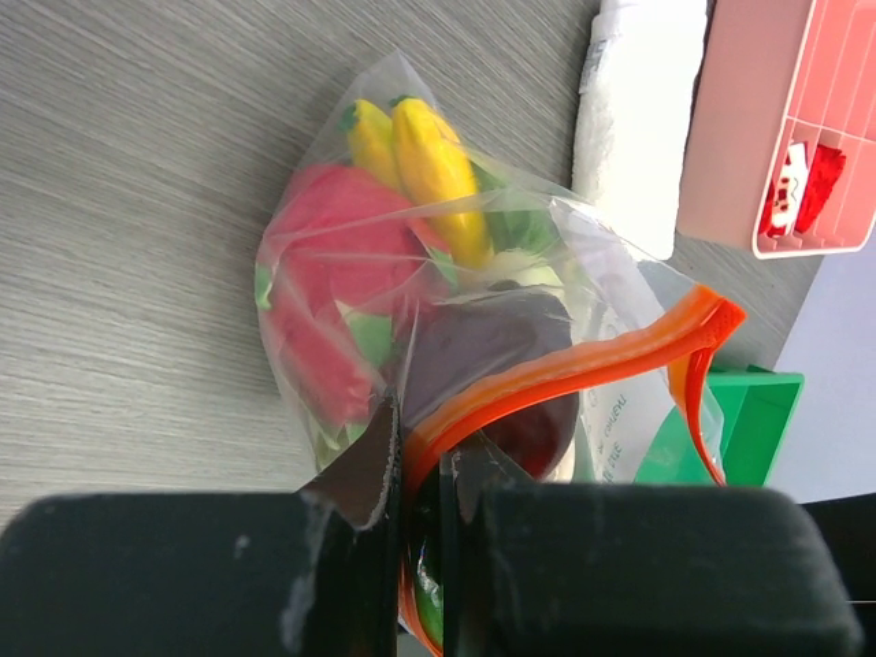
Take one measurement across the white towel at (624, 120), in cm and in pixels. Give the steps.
Real size ≈ 7.7 cm
Edges: (580, 114), (687, 130)
Apparent size = sqrt((687 - 580)^2 + (130 - 114)^2) = 108 px
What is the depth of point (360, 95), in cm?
29.0
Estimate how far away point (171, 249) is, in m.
0.258
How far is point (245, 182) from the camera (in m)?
0.269
